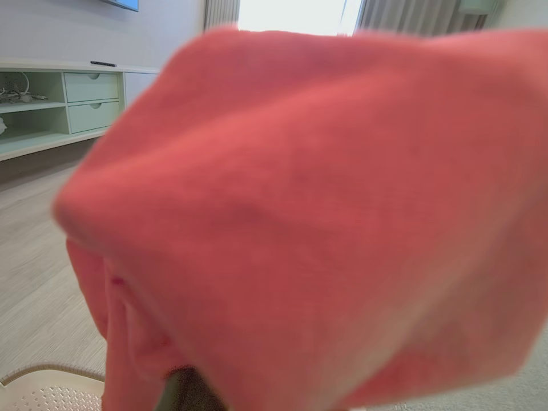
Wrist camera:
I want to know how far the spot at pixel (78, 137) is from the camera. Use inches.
Around 52.7in.
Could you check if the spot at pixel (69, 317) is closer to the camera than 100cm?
Yes.
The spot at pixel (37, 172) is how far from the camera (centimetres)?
Around 130.4cm.
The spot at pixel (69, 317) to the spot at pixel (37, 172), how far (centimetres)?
Around 104.8cm.
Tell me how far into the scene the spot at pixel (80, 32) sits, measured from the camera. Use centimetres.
Around 159.7cm.
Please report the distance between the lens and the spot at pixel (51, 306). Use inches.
Around 25.9in.
